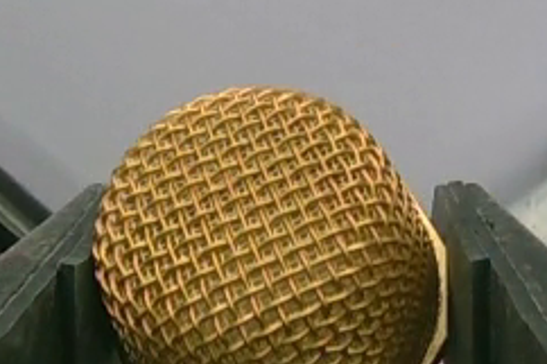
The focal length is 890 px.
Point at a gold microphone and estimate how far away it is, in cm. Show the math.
Pixel: (270, 258)
Opposite edges: (123, 350), (444, 333)
Apparent span = sqrt((444 - 123)^2 + (350 - 333)^2) = 321 px
Real span: about 4.3 cm
Depth = focal length * real span / apparent span = 890 * 4.3 / 321 = 11.9 cm
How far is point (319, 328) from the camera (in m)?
0.113
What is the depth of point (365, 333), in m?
0.115
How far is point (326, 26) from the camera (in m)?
0.700
